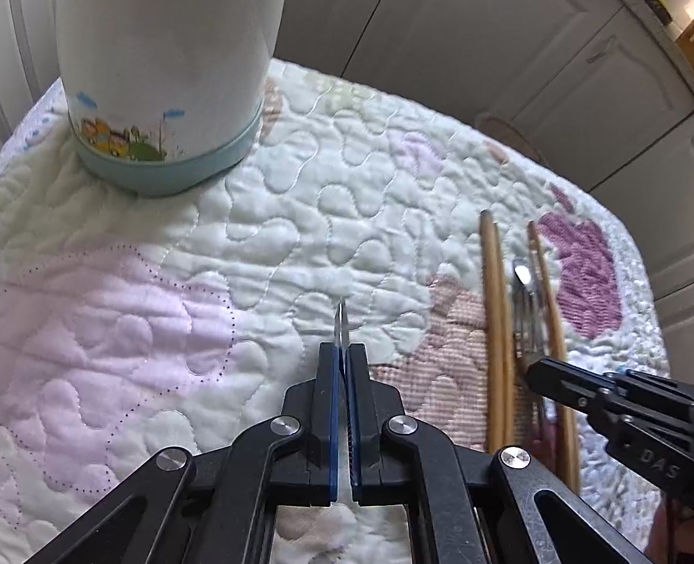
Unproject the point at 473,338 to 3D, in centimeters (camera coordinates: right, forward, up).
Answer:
(7.1, 19.2, -3.2)

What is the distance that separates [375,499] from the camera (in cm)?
7.1

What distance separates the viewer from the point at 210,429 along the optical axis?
0.420 ft

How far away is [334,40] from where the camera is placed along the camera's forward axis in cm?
67.6

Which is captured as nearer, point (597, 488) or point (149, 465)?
point (149, 465)

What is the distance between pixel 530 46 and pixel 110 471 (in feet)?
3.085

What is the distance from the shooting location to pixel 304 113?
0.206 metres

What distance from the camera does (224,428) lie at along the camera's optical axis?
5.12 inches

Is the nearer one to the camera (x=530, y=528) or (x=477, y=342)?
(x=530, y=528)

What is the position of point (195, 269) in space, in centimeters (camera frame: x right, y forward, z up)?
(-6.6, 14.9, 0.5)

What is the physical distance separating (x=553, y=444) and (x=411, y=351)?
124mm

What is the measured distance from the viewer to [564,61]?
2.059 feet

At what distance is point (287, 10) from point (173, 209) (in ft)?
2.298

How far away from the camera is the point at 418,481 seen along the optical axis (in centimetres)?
6.5

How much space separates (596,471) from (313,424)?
248mm

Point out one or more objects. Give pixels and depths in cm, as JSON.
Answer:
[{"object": "quilted mat", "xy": [119, 296], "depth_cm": 13.1}, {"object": "fork", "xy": [526, 313], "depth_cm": 21.6}]

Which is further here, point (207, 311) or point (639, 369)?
point (639, 369)

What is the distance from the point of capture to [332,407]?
0.302ft
